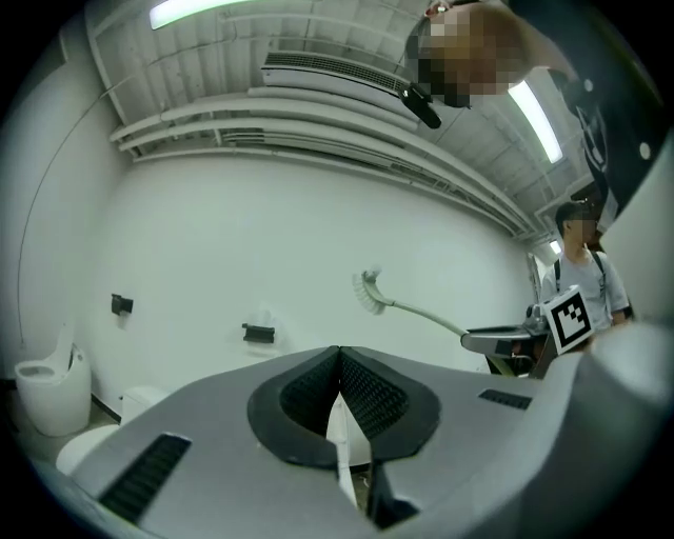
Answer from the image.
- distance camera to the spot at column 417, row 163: 126 cm.
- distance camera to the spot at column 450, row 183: 157 cm.
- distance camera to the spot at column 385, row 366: 8 cm.
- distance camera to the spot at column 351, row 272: 110 cm.
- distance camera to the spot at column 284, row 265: 100 cm.
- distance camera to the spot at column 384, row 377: 7 cm.
